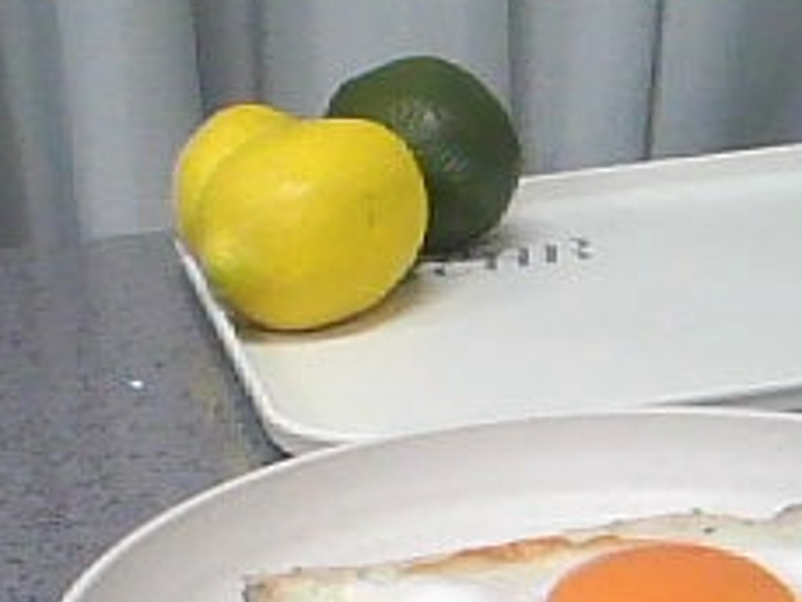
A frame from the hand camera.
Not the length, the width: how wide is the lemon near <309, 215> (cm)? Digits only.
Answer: 7.3
